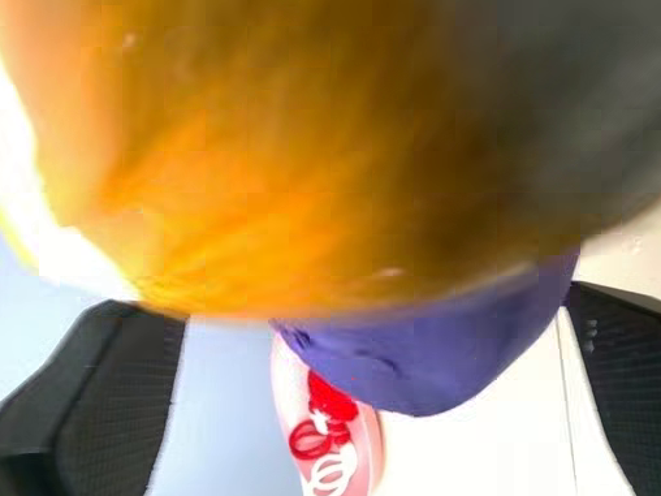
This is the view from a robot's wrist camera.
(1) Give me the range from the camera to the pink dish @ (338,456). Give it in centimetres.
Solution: Roughly 44.6 centimetres from the viewpoint.
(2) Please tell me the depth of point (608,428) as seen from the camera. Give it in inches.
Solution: Close to 3.4 inches.
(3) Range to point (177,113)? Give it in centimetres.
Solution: Somewhere near 5.8 centimetres.
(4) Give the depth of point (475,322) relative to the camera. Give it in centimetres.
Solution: Roughly 8.8 centimetres.
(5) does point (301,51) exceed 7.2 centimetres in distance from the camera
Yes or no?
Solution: No
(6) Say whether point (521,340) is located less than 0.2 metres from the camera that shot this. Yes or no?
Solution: Yes
